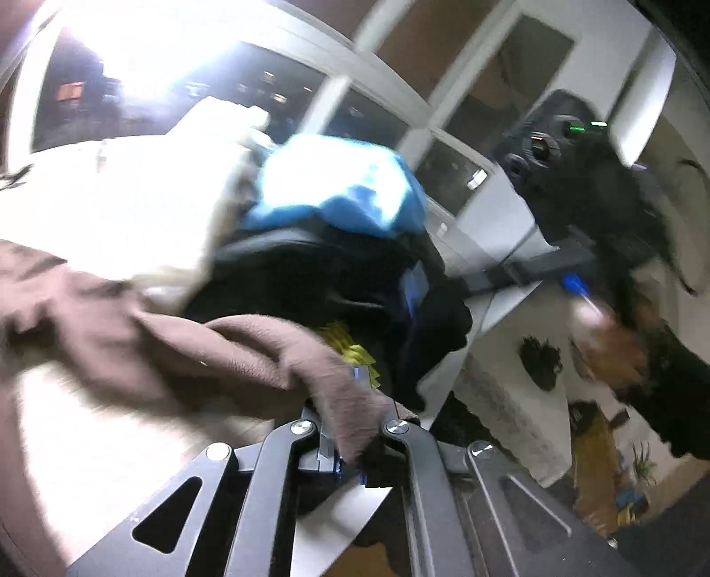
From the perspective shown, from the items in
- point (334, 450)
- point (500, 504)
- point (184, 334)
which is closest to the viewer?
point (500, 504)

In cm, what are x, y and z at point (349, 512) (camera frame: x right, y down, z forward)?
(-0.3, 15.0, 15.0)

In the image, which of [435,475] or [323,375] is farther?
[323,375]

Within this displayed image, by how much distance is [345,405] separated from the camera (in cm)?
8.9

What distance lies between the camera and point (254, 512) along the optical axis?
1.87 inches

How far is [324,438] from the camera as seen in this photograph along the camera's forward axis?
0.085 metres

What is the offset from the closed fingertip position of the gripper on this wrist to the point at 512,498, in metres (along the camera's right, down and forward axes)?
(0.044, 0.020, -0.080)

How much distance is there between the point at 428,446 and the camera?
72mm

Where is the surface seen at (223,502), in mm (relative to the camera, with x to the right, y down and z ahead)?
(-36, 55, 53)

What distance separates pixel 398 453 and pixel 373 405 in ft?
0.067

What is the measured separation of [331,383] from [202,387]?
119mm

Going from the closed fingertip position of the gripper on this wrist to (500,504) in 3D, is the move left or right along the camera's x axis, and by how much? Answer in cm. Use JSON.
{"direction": "right", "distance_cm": 3.7}

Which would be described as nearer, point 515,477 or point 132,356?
point 515,477

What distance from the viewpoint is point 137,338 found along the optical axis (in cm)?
14.0

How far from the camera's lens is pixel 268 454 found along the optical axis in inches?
2.74

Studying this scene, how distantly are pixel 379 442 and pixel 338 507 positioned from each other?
122 millimetres

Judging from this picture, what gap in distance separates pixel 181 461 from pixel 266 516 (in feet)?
0.429

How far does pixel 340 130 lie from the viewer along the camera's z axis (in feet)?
2.794

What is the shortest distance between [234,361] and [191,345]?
27mm

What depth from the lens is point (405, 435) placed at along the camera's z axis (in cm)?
7.9

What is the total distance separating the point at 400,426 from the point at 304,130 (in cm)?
92.1

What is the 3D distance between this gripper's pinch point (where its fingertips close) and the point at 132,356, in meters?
0.152

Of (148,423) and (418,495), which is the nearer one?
(418,495)

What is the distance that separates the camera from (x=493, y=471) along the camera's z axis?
0.059 m

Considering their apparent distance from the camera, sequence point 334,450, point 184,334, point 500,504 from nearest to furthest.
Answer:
point 500,504
point 334,450
point 184,334

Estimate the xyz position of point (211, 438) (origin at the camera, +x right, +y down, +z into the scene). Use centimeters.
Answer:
(-9.5, 9.3, 14.8)
